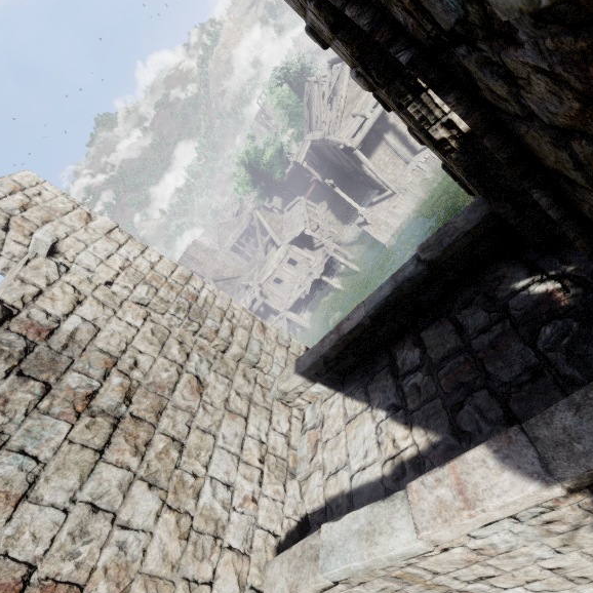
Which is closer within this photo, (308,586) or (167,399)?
(308,586)

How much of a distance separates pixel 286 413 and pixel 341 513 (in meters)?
2.31

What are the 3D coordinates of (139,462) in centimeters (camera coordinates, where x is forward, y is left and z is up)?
(444, 207, -219)

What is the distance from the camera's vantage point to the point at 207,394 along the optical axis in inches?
227

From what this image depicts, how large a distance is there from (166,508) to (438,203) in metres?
22.0

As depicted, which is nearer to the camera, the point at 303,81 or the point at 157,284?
the point at 157,284

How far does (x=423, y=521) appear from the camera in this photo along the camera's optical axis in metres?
2.83

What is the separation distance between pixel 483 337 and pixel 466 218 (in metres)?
1.73

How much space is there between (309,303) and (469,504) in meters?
28.9

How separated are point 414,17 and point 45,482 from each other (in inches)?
204

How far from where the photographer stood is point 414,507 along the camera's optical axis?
2.96 metres

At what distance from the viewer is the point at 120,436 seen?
4495 millimetres

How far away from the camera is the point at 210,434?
5.33 metres

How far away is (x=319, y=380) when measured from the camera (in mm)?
6384

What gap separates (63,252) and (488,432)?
6.57m

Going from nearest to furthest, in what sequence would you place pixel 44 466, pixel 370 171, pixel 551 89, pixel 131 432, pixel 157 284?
1. pixel 551 89
2. pixel 44 466
3. pixel 131 432
4. pixel 157 284
5. pixel 370 171

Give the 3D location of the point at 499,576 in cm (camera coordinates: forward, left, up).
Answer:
(321, -201, -276)

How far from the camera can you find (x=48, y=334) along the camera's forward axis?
15.5ft

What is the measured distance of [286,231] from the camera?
3069cm

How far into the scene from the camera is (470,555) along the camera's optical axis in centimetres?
297

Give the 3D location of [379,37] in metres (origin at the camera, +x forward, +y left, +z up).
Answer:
(1.73, -0.45, 1.39)

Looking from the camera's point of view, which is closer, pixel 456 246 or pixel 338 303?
pixel 456 246

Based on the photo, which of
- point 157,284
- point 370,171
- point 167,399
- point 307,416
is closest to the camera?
point 167,399
